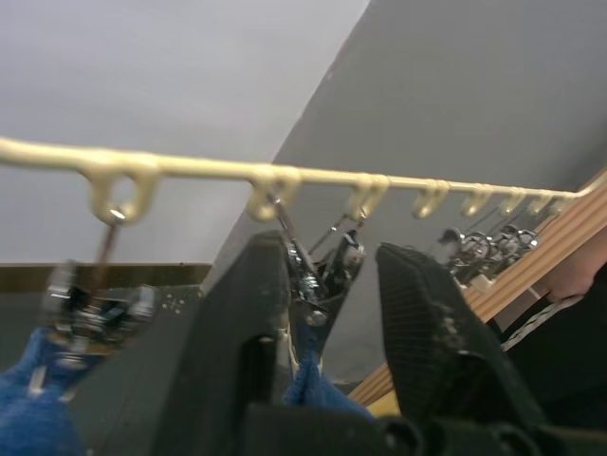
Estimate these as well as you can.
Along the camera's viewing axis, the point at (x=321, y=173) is 4.6 inches out.
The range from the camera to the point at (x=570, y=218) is 18.2 inches.
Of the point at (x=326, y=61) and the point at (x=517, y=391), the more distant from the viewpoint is the point at (x=326, y=61).
